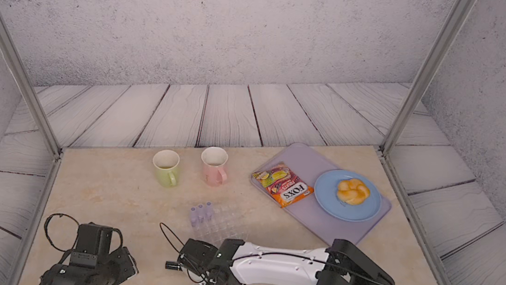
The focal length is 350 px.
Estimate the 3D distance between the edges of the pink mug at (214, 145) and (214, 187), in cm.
12.8
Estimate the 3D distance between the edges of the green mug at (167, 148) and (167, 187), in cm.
12.5
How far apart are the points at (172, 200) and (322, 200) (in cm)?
46.1
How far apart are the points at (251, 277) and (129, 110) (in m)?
0.74
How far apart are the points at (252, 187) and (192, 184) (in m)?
0.19
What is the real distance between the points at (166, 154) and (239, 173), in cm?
26.3
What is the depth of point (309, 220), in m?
1.04
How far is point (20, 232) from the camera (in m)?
1.05
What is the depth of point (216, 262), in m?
0.67
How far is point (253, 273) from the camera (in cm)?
60.2
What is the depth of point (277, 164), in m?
1.18
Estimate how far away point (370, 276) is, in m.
0.52
